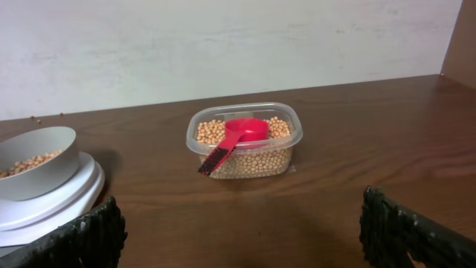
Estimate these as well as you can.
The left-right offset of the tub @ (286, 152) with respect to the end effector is 7 cm right.
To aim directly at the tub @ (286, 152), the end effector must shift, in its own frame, down.
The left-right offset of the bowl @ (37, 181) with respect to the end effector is 24 cm left.
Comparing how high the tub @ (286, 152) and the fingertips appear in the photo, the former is higher.
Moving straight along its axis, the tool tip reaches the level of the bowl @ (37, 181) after 16 cm.
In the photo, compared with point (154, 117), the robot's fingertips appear lower.
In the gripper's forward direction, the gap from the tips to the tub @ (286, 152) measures 21 cm.
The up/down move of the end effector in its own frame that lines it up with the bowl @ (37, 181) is 10 cm down.
